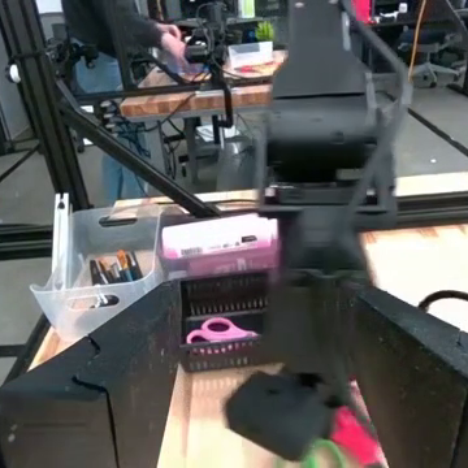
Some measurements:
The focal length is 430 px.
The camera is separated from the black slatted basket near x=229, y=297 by 505mm.
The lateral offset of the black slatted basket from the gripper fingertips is 11mm to the left.
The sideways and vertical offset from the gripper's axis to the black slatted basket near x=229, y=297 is 11mm to the left and 196mm down.
